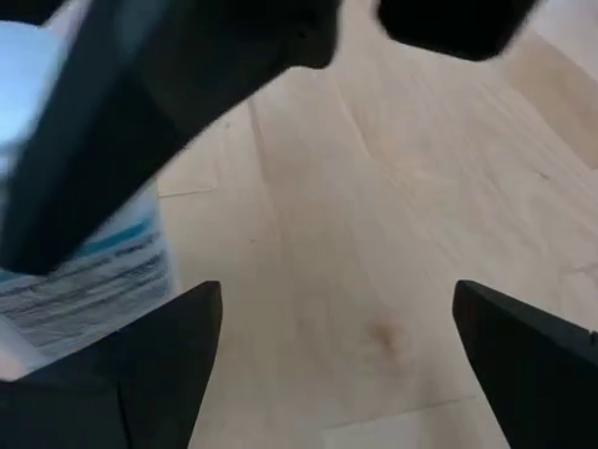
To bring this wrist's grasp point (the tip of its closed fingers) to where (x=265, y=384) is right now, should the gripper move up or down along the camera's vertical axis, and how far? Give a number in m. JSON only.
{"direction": "down", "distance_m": 0.028}

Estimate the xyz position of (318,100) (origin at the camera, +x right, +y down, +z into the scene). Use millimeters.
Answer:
(10, -64, 208)

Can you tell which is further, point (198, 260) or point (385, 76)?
point (385, 76)

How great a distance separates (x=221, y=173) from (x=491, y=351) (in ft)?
0.409

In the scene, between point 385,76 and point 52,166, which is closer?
point 52,166

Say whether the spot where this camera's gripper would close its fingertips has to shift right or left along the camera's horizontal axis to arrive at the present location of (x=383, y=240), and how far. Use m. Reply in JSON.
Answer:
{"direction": "right", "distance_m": 0.021}

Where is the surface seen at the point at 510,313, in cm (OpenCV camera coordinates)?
(4.3, 1.8, 8.2)

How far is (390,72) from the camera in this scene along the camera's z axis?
0.742ft

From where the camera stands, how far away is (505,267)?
0.143m

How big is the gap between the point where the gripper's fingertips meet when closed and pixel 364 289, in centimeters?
3.0

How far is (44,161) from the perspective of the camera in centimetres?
7.3

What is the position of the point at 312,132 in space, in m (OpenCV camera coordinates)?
(0.006, -0.043, 0.191)

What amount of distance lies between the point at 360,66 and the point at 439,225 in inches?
4.68

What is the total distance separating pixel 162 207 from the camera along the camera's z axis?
0.163 meters

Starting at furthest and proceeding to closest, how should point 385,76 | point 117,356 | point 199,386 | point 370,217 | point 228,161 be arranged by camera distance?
point 385,76
point 228,161
point 370,217
point 199,386
point 117,356

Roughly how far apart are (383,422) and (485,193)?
0.102 m

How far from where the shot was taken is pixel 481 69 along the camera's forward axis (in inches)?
9.01

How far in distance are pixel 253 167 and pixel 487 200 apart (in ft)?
0.323

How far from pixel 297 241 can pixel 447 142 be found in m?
0.090

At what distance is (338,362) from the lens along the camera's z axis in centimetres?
12.1

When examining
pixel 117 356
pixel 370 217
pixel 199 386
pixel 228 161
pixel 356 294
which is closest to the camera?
pixel 117 356

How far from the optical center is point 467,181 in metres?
0.171

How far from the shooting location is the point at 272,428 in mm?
109

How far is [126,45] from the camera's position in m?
0.068

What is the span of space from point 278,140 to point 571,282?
129 mm

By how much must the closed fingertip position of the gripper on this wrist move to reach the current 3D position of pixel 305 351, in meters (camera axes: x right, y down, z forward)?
(-0.008, 0.020, 0.014)
